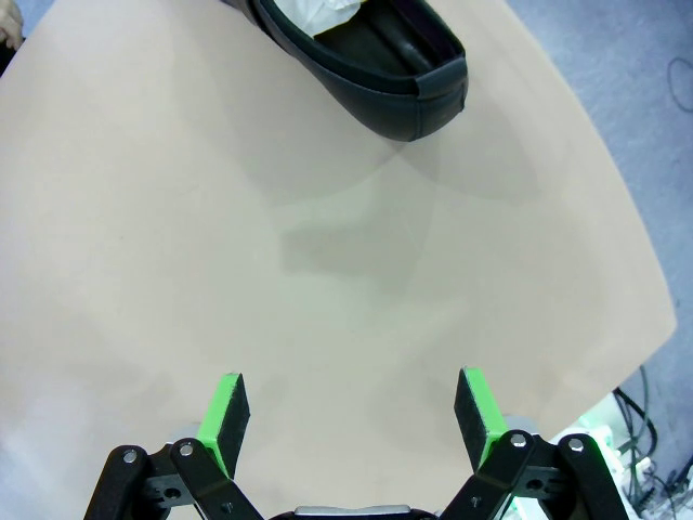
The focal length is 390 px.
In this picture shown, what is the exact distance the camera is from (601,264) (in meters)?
0.263

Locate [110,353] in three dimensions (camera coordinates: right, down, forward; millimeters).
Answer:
(-204, 74, 291)

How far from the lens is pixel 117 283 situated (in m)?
0.275

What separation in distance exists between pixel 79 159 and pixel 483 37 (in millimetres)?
313

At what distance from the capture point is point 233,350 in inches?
11.27

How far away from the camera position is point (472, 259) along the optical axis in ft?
0.868

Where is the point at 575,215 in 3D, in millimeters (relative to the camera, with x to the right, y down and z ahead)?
(169, -39, 254)

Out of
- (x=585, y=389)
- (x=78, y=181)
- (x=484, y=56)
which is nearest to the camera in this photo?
(x=484, y=56)

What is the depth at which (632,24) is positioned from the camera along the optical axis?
90.8 cm

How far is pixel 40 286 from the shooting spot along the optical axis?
278mm

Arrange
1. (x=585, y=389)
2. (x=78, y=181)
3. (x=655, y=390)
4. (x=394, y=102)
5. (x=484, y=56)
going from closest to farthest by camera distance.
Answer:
(x=394, y=102) < (x=484, y=56) < (x=78, y=181) < (x=585, y=389) < (x=655, y=390)

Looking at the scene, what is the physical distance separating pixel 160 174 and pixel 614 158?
4.240ft

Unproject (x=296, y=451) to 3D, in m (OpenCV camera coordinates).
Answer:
(-0.044, 0.157, 0.310)

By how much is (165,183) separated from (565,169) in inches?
11.31

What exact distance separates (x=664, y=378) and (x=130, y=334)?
1726 millimetres

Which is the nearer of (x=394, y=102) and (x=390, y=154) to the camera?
(x=394, y=102)

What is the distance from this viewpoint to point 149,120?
243 mm

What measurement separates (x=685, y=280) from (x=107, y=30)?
5.827 ft

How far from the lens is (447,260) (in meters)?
0.265

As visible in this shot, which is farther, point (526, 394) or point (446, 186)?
point (526, 394)

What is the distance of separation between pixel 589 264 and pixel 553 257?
35mm

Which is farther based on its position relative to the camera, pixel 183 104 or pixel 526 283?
pixel 526 283

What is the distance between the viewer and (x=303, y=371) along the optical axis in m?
0.289
